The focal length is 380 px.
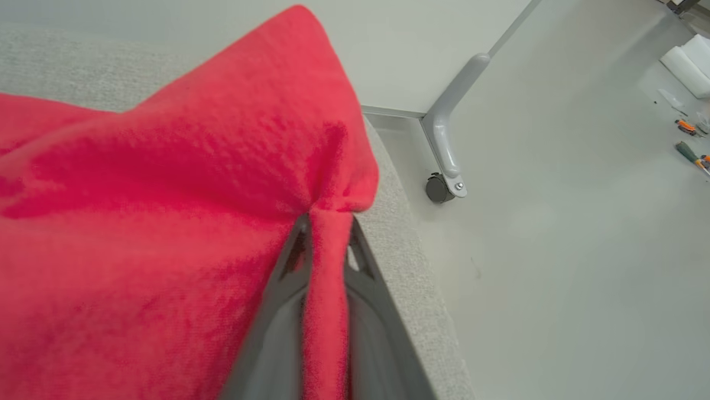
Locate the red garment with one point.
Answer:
(90, 225)

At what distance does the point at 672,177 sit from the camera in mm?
1413

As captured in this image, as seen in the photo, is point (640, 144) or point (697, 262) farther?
point (640, 144)

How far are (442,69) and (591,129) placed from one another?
0.910 metres

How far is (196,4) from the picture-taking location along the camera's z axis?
1.595ft

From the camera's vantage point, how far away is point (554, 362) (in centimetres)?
74.0

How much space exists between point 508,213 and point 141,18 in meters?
0.819

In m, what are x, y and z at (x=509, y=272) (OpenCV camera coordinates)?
(0.311, 0.147, 0.809)

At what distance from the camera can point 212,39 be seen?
536mm

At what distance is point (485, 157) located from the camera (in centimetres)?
98.0

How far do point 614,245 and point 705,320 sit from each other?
0.966 feet

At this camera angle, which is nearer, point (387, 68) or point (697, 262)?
point (387, 68)

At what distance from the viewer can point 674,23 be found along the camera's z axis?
2.795m

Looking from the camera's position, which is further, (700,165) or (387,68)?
(700,165)

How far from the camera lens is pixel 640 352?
873 millimetres

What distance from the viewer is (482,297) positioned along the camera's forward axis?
2.423 feet

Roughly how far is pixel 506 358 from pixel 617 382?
284 mm

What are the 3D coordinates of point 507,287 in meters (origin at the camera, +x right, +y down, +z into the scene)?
(0.297, 0.173, 0.783)
